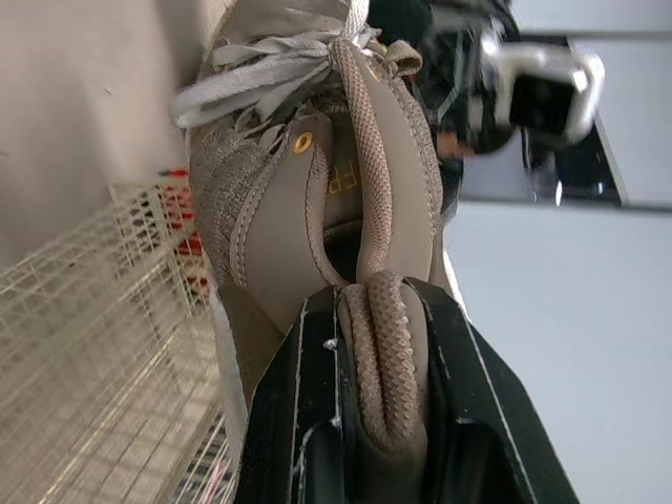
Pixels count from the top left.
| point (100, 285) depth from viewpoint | 29.5 cm. |
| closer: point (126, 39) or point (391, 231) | Point (391, 231). |
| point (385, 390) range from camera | 6.3 cm. |
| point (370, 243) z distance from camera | 9.0 cm. |
